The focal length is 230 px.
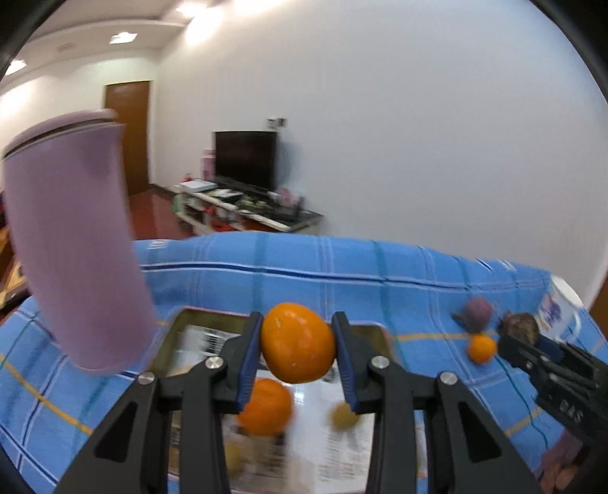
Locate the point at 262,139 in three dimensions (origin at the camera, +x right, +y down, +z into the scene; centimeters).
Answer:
(-25.5, -87.0, 150.9)

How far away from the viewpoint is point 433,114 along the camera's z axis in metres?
0.904

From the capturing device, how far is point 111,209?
0.461 ft

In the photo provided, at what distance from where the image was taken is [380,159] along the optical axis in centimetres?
120.2

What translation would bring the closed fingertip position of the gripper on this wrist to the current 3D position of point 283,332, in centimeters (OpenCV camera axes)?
(-0.6, -0.4, -3.4)

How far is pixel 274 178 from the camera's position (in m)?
1.617

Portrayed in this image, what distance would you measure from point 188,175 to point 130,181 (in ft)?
6.700

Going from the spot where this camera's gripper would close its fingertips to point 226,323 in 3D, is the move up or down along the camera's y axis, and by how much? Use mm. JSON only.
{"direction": "down", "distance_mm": 25}

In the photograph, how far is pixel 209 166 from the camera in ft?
6.633

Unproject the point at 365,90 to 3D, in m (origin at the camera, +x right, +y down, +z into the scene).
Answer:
(0.403, -1.005, 1.069)

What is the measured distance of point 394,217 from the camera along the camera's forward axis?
4.194 feet

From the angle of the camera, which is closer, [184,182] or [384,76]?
[384,76]

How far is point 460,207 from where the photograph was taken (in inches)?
39.42

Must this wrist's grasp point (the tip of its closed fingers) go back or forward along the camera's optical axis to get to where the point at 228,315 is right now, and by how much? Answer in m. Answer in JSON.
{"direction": "forward", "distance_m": 0.070}

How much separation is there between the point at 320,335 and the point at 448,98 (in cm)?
137.3

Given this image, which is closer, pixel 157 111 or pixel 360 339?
pixel 360 339

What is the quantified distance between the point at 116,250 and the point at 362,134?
1394mm

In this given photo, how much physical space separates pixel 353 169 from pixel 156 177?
3.458 meters

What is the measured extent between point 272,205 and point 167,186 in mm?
2517

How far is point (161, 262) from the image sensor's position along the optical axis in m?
0.274

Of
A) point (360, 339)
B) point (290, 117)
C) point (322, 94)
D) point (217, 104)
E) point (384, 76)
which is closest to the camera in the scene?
point (360, 339)

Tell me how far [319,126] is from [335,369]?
1.513 metres

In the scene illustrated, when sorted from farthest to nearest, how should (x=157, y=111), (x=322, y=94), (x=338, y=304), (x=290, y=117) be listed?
(x=157, y=111) > (x=290, y=117) > (x=322, y=94) > (x=338, y=304)

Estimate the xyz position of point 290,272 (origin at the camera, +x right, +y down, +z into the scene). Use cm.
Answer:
(-0.9, 1.4, 27.5)

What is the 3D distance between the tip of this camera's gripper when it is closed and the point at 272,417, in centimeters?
7.7

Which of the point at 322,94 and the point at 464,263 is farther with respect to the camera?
the point at 322,94

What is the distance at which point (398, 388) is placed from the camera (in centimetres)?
6.3
